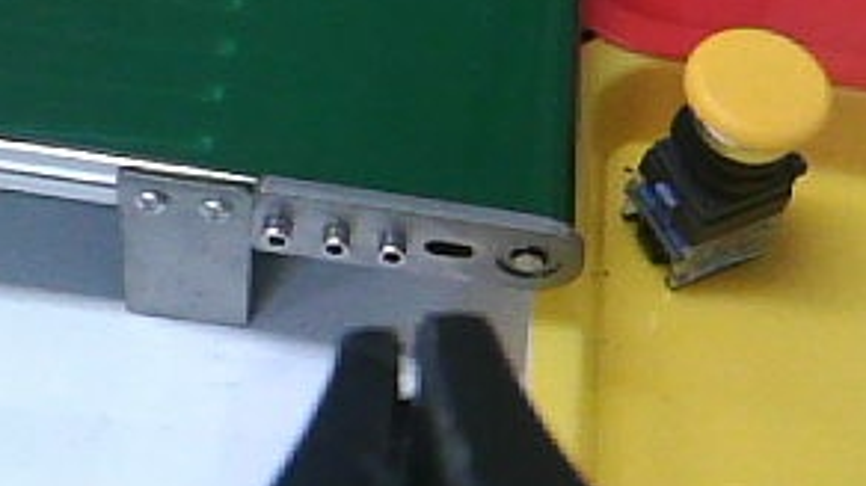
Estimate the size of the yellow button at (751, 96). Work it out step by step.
True size ≈ 3.6 cm
Edge pixels: (686, 96), (828, 96)
Apparent size = 828 - 686 = 142 px
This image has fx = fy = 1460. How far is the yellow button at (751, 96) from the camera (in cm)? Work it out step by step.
Depth = focal length · true size / apparent size = 1460 · 3.6 / 142 = 37.0 cm
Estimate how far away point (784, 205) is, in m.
0.40
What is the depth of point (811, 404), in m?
0.40
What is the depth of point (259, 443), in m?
0.38
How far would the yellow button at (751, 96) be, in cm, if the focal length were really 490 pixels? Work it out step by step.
Depth = focal length · true size / apparent size = 490 · 3.6 / 142 = 12.4 cm
